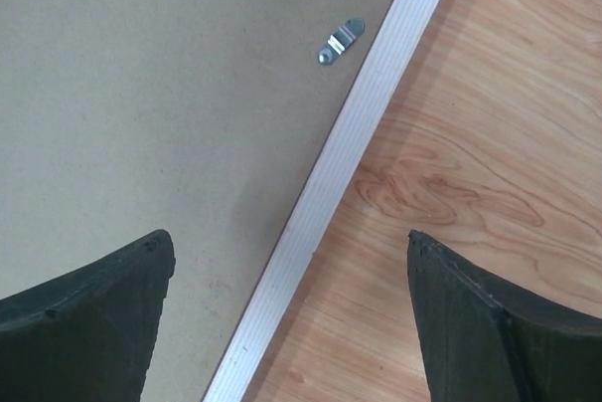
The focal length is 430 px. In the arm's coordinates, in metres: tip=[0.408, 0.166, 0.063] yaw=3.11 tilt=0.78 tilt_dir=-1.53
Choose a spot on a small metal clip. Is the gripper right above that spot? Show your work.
Small metal clip: at (351, 30)
Spot straight below the gripper: (295, 223)
Offset right in the picture ≈ 0.024 m
Offset up in the picture ≈ 0.082 m
Picture right, in the arm's axes = (cos(yaw), sin(yaw)) = (cos(3.11), sin(3.11)) = (-1.000, 0.032)
Picture up, in the arm's axes = (-sin(yaw), cos(yaw)) = (-0.032, -1.000)
Move = offset right · picture right + offset up · picture up = 0.024 · (-1.000, 0.032) + 0.082 · (-0.032, -1.000) = (-0.027, -0.081) m
New position = tip + move = (0.408, 0.166) + (-0.027, -0.081) = (0.381, 0.085) m
Length of the move = √((-0.027)² + (-0.081)²) = 0.085 m
Lined up (within 0.02 m)? 0.085 ≥ 0.02, so no
